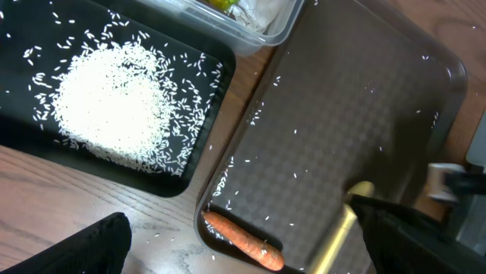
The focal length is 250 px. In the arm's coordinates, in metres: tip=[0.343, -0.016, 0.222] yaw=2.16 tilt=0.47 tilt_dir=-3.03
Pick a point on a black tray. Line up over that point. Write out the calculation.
Black tray: pixel (27, 23)
Where the gripper would land: (202, 155)
Error right in the picture ≈ -0.193 m
Error up in the picture ≈ 0.150 m
Picture right, in the arm's axes = (cos(yaw), sin(yaw)) = (cos(2.16), sin(2.16)) = (-0.556, 0.831)
Picture up, in the arm's axes = (-sin(yaw), cos(yaw)) = (-0.831, -0.556)
Move = error right × picture right + error up × picture up = -0.193 × (-0.556, 0.831) + 0.150 × (-0.831, -0.556) = (-0.017, -0.244) m
Goal = tip + move = (0.343, -0.016) + (-0.017, -0.244) = (0.326, -0.260) m
Length of the move = √((-0.017)² + (-0.244)²) = 0.245 m
Lined up before the move (within 0.02 m)? 0.245 ≥ 0.02, so no
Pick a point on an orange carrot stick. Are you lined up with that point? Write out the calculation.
Orange carrot stick: pixel (266, 254)
Where the gripper would land: (202, 155)
Error right in the picture ≈ 0.081 m
Error up in the picture ≈ -0.130 m
Picture right, in the arm's axes = (cos(yaw), sin(yaw)) = (cos(2.16), sin(2.16)) = (-0.556, 0.831)
Picture up, in the arm's axes = (-sin(yaw), cos(yaw)) = (-0.831, -0.556)
Move = error right × picture right + error up × picture up = 0.081 × (-0.556, 0.831) + (-0.130) × (-0.831, -0.556) = (0.063, 0.140) m
Goal = tip + move = (0.343, -0.016) + (0.063, 0.140) = (0.406, 0.124) m
Length of the move = √(0.063² + 0.140²) = 0.154 m
Lined up (within 0.02 m)? 0.154 ≥ 0.02, so no
